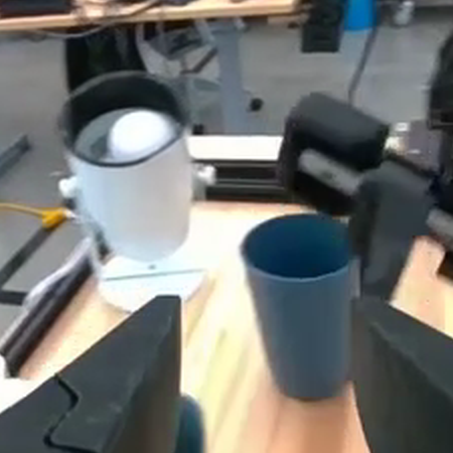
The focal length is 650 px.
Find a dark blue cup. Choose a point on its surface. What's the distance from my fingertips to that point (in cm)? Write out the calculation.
Where the fingertips would meet: at (269, 331), depth ≈ 11.0 cm
Dark blue cup: at (294, 250), depth ≈ 48.1 cm
Ahead = object depth − fingertip depth = 48.1 − 11.0 = 37.1 cm
Right of the fingertips ≈ 5.3 cm
Down from the fingertips ≈ 0.6 cm
Total distance = √(ahead² + right² + down²) = √(37.1² + 5.3² + 0.6²) = 37.5 cm
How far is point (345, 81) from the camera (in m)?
3.365
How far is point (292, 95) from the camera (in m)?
3.266
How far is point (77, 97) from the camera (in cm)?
54.2
